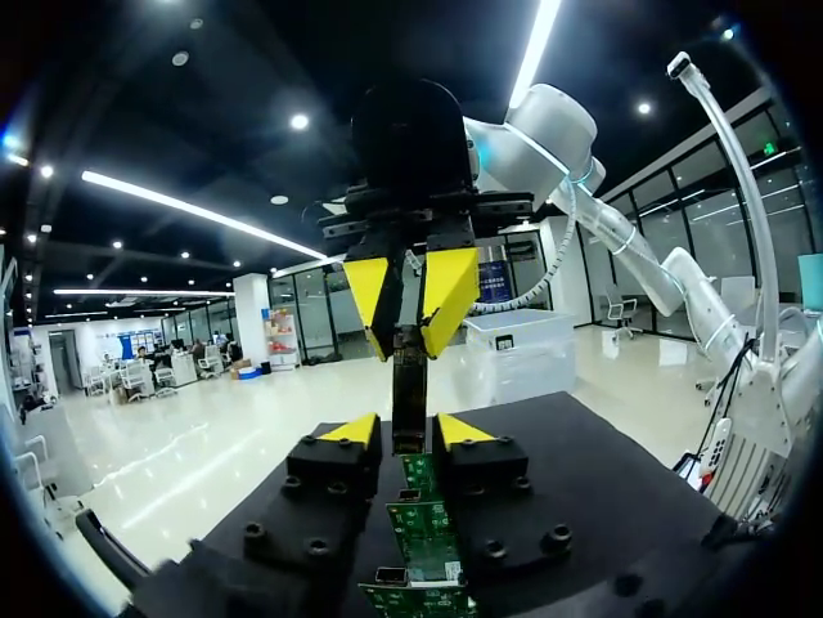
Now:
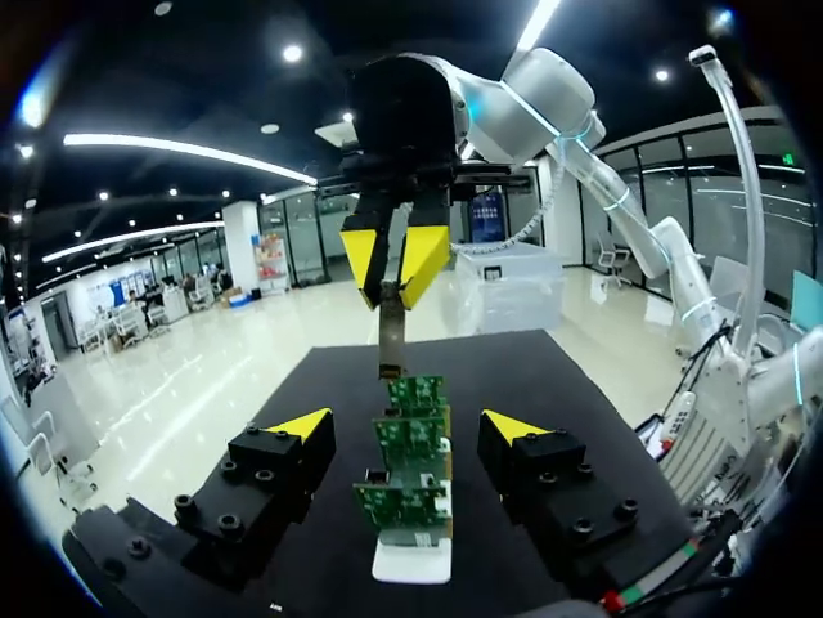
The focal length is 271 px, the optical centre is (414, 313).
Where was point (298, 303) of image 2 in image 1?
[308, 380]
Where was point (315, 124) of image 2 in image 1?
[322, 197]
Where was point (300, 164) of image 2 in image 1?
[308, 238]
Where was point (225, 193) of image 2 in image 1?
[236, 264]
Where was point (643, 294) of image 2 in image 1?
[655, 339]
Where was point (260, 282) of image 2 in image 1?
[270, 356]
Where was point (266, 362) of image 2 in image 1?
[275, 436]
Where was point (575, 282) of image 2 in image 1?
[586, 341]
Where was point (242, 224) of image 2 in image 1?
[252, 296]
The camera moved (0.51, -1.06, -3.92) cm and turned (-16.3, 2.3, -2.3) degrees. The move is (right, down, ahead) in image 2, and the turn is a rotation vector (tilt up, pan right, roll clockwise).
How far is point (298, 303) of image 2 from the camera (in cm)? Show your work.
In image 1: (308, 380)
Lens distortion: too large to triangulate
Depth by eye ≈ 481.0 cm
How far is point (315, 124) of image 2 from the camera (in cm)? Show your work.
In image 1: (322, 197)
Lens distortion: too large to triangulate
Depth by eye ≈ 272.6 cm
